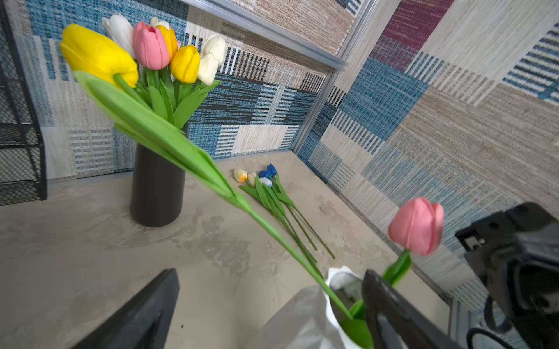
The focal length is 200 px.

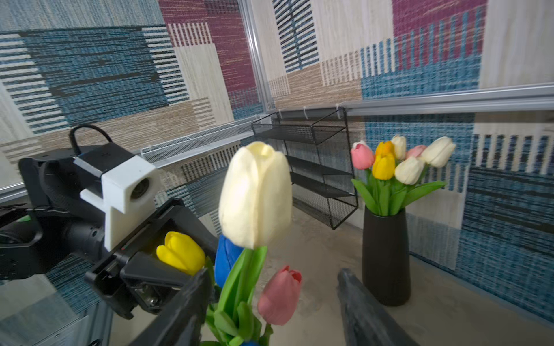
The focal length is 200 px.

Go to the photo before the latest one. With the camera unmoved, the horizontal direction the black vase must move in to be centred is right.
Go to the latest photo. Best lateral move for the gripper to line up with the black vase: right.
